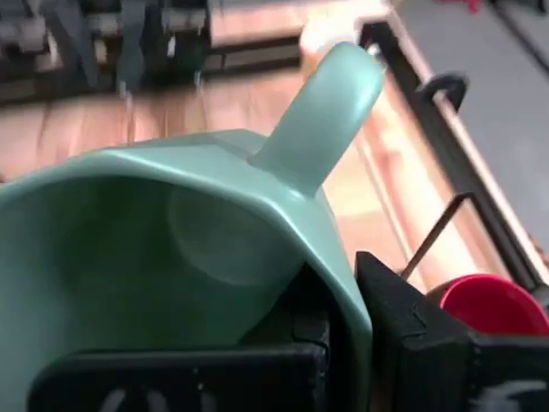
Measured from the camera, the farther of the point at (174, 243) and the handle located at (327, 96) is the point at (174, 243).
The camera's distance to the point at (12, 118) is greater than its distance to the point at (114, 299) by 0.434 m.
Measured point to point, the handle located at (327, 96) and the point at (114, 299) are 0.092 m apart.
